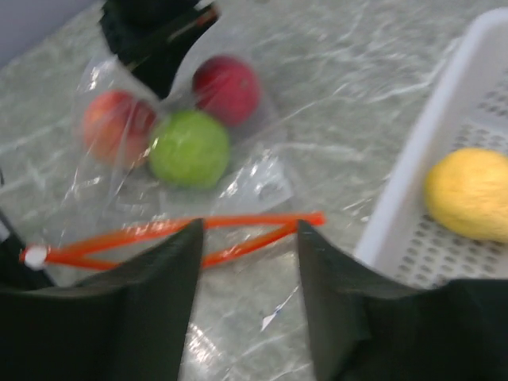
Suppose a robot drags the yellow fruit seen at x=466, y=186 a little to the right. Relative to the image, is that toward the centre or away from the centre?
Away from the centre.
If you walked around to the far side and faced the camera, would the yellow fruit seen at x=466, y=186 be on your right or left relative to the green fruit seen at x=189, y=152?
Left.
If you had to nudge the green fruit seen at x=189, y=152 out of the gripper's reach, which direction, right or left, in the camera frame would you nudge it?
Left.
